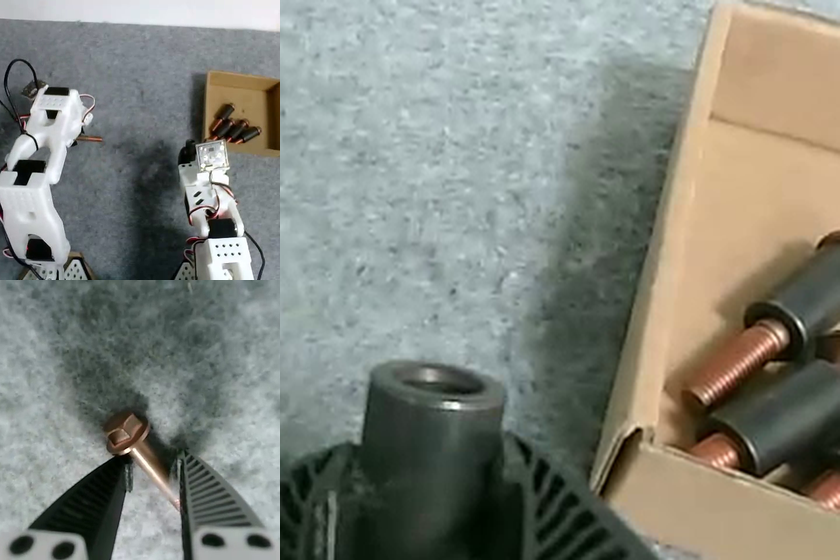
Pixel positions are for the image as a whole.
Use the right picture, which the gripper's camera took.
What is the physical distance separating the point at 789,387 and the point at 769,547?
0.040 meters

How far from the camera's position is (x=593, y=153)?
0.271 meters

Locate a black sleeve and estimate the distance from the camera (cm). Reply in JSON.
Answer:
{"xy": [433, 414], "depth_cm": 11.5}

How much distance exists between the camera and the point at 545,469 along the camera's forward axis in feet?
0.388

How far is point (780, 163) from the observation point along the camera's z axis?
0.927 feet

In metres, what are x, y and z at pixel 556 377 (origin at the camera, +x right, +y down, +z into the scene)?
(-0.001, 0.024, 0.215)

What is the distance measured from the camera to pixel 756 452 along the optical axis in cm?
19.5

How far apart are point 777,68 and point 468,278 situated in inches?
4.62

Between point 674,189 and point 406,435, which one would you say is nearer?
point 406,435

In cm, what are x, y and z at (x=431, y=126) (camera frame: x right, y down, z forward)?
(-3.9, -4.7, 26.4)

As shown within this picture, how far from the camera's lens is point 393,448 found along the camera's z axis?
11.6cm

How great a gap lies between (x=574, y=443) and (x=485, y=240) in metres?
0.065

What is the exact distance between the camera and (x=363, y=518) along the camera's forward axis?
11.7cm

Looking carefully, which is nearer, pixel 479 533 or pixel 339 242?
pixel 479 533

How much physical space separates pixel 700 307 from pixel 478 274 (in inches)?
2.36

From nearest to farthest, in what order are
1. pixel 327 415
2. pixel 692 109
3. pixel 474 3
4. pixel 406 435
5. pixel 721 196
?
pixel 406 435 → pixel 327 415 → pixel 692 109 → pixel 721 196 → pixel 474 3

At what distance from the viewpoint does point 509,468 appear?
4.63 inches

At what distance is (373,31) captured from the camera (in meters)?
0.287

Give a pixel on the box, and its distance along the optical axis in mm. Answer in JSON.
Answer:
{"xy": [674, 257], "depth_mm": 192}
